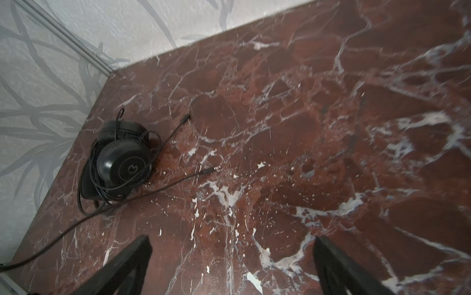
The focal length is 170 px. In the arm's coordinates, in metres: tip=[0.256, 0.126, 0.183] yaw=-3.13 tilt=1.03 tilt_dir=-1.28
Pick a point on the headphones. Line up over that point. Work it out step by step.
Headphones: pixel (118, 165)
Where the gripper would land: (278, 244)
Gap right in the image ≈ -0.268 m
Gap up in the image ≈ 0.127 m
Image right, in the arm's axes = (cos(yaw), sin(yaw)) = (cos(-3.13), sin(-3.13)) = (-1.000, -0.012)
Image up, in the arm's axes = (-sin(yaw), cos(yaw)) = (0.012, -1.000)
Move = gap right * image right + gap up * image up = -0.268 * (-1.000, -0.012) + 0.127 * (0.012, -1.000) = (0.270, -0.124) m
Goal = tip + move = (0.256, 0.126) + (0.270, -0.124) = (0.526, 0.002) m
Distance to move = sqrt(0.270^2 + (-0.124)^2) = 0.297 m
Already lined up (within 0.02 m)? 0.297 >= 0.02, so no
